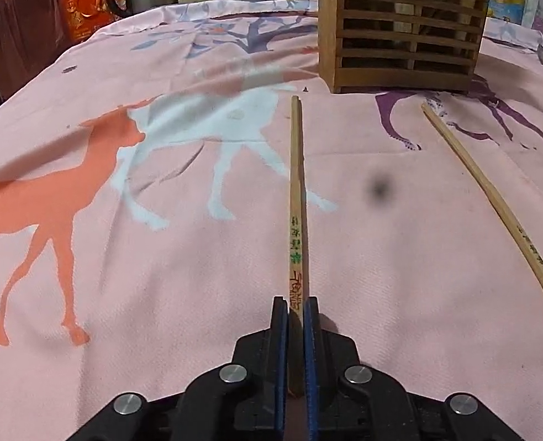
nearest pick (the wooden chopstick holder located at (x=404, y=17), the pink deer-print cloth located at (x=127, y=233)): pink deer-print cloth
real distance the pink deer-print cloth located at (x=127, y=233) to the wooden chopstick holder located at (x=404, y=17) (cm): 25.2
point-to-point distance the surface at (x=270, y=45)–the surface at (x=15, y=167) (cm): 29.4
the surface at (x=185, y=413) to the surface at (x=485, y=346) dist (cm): 11.2
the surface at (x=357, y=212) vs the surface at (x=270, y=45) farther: surface at (x=270, y=45)
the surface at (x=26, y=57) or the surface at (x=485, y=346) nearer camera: surface at (x=485, y=346)
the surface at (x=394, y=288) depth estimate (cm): 13.2
